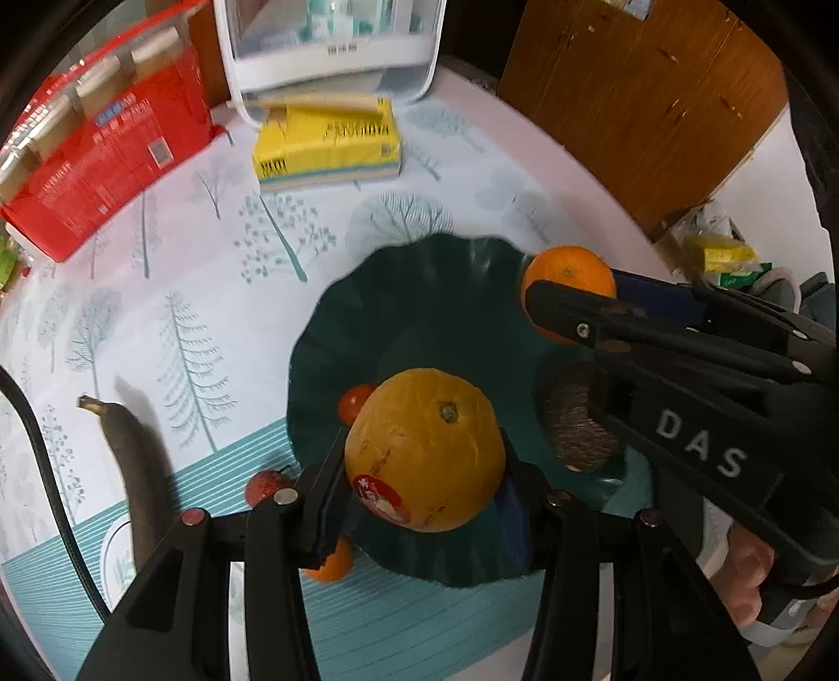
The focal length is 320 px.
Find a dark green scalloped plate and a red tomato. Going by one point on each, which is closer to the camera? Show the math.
Dark green scalloped plate: at (435, 301), depth: about 22.9 cm
Red tomato: at (351, 403), depth: about 18.0 cm
Comparison: 18.0 < 22.9
Closer: red tomato
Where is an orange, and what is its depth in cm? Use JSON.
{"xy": [572, 265], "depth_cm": 11.7}
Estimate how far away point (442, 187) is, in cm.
28.1
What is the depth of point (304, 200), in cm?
25.8
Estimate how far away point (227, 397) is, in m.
0.20
